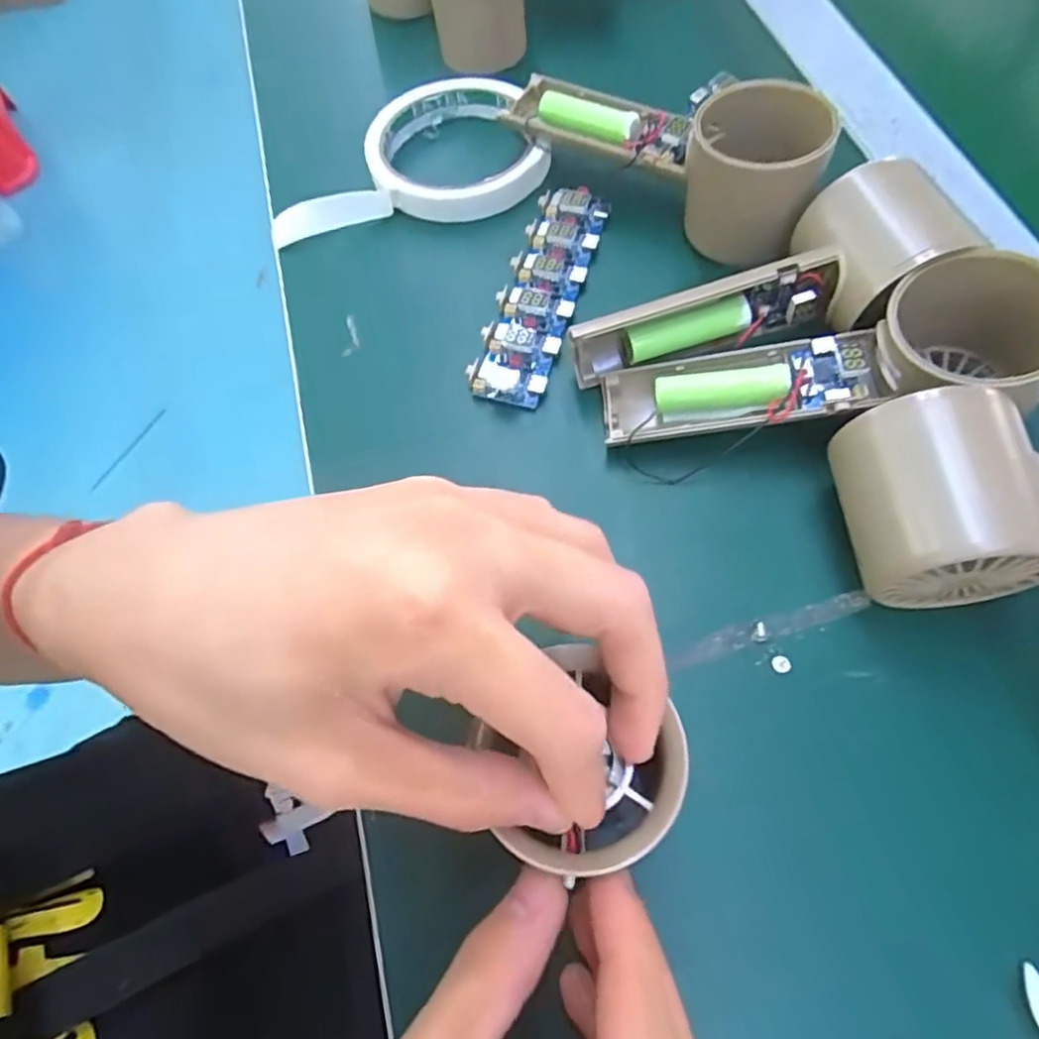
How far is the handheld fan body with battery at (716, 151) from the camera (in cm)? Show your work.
Edge pixels: (531, 75), (787, 251)
True span ≈ 14.5 cm
Span in the image = √((787 - 531)² + (251 - 75)²) = 311 px
Focal length ≈ 670 px
Depth = focal length · true span / span in the image = 670 · 14.5 / 311 = 31.2 cm
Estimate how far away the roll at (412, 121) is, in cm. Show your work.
Edge pixels: (273, 218), (544, 179)
True span ≈ 14.1 cm
Span in the image = √((544 - 273)² + (218 - 179)²) = 274 px
Depth = focal length · true span / span in the image = 670 · 14.1 / 274 = 34.5 cm
